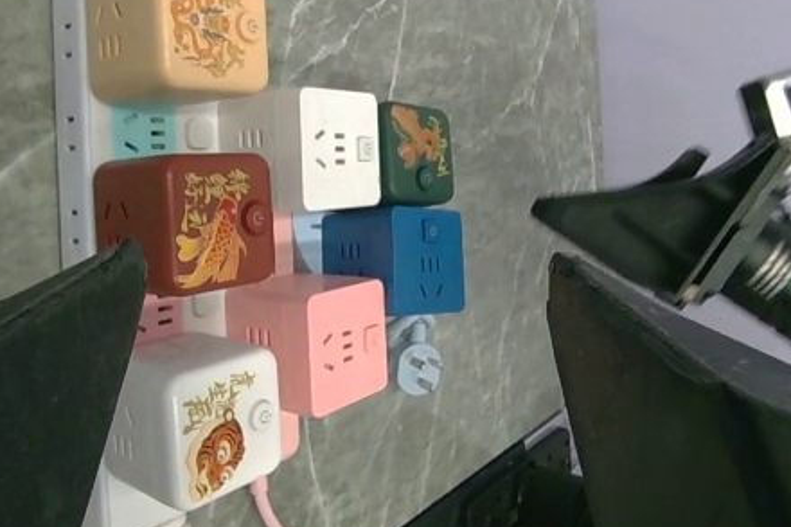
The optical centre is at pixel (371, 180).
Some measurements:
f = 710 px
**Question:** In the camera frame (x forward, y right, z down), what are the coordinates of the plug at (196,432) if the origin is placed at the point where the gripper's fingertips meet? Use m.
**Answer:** (0.128, -0.063, 0.082)

